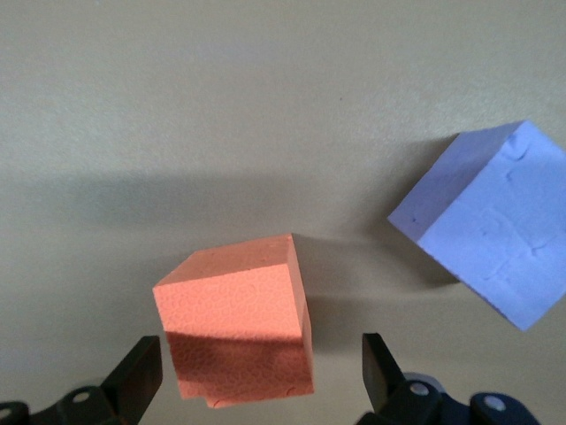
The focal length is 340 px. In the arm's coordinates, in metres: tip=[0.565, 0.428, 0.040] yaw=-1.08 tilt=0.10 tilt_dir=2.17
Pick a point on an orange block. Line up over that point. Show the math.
Orange block: pixel (233, 303)
Going straight down, the gripper lands at: (262, 338)
Error right in the image: about -0.009 m
Error up in the image: about 0.025 m
Image right, in the arm's axes = (cos(yaw), sin(yaw)) = (cos(-1.08), sin(-1.08)) = (0.471, -0.882)
Image up, in the arm's axes = (-sin(yaw), cos(yaw)) = (0.882, 0.471)
Move = error right * image right + error up * image up = -0.009 * (0.471, -0.882) + 0.025 * (0.882, 0.471) = (0.018, 0.020) m
Target = tip + move = (0.565, 0.428) + (0.018, 0.020) = (0.583, 0.448) m
Length of the move = sqrt(0.018^2 + 0.020^2) = 0.027 m
Lined up before the move (within 0.02 m)? 0.027 >= 0.02, so no
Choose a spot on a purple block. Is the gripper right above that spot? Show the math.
Purple block: pixel (486, 210)
Going straight down, the gripper lands at: (262, 338)
Error right in the image: about 0.092 m
Error up in the image: about 0.063 m
Image right, in the arm's axes = (cos(yaw), sin(yaw)) = (cos(-1.08), sin(-1.08)) = (0.471, -0.882)
Image up, in the arm's axes = (-sin(yaw), cos(yaw)) = (0.882, 0.471)
Move = error right * image right + error up * image up = 0.092 * (0.471, -0.882) + 0.063 * (0.882, 0.471) = (0.099, -0.051) m
Target = tip + move = (0.565, 0.428) + (0.099, -0.051) = (0.664, 0.377) m
Length of the move = sqrt(0.099^2 + (-0.051)^2) = 0.111 m
Lined up (within 0.02 m)? 0.111 >= 0.02, so no
